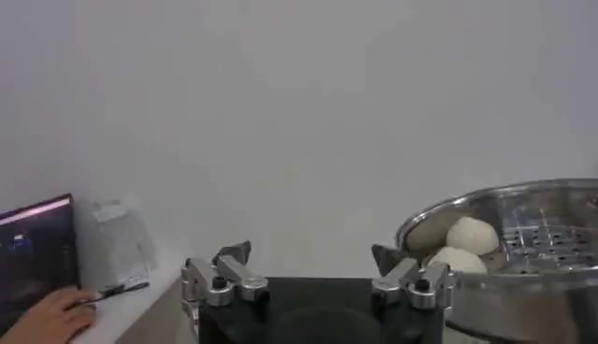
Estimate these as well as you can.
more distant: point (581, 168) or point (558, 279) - point (581, 168)
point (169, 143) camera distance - 29 inches
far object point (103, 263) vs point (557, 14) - point (103, 263)
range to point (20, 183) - 31 inches
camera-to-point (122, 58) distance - 28 inches
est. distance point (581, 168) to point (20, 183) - 52 inches
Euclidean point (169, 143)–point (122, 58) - 9 inches
